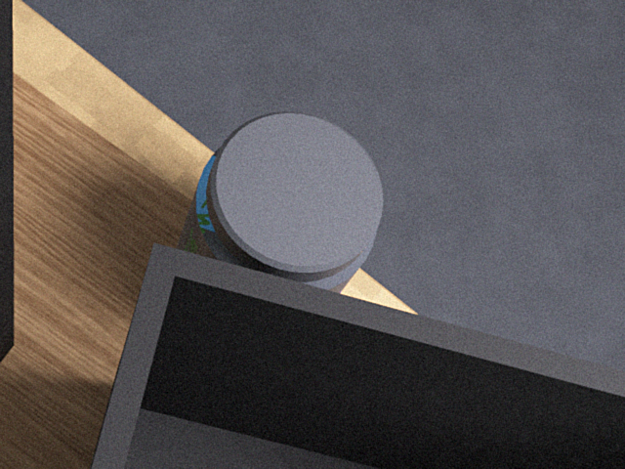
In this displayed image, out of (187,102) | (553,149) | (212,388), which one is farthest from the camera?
(553,149)

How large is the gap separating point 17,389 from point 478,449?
0.667ft

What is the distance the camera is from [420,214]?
1429 millimetres

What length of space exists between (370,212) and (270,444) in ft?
0.427

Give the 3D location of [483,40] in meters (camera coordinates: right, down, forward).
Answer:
(0.235, -0.266, 1.557)

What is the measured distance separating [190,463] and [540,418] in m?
0.167

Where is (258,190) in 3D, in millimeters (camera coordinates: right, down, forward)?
(-21, -17, 446)

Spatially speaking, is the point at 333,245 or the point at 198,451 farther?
the point at 198,451

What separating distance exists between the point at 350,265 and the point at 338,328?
8.8cm

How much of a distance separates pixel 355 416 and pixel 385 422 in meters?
0.012

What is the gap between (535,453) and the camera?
1.506ft

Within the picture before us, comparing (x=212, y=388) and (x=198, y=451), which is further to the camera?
(x=198, y=451)

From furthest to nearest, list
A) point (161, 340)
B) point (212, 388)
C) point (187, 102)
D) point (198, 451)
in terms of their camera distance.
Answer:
point (187, 102) > point (198, 451) > point (212, 388) > point (161, 340)

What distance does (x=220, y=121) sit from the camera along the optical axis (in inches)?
55.60

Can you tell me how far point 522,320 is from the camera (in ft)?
4.610

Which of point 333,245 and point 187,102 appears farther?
point 187,102

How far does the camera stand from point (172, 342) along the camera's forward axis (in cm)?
42.0

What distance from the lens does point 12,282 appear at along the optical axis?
336 millimetres

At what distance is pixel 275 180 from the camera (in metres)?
0.449

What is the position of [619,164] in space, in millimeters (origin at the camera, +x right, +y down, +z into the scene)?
(414, -94, 1531)

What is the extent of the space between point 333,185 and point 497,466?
0.142 m

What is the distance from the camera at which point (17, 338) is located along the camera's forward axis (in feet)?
1.682

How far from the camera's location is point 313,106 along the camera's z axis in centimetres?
145.3
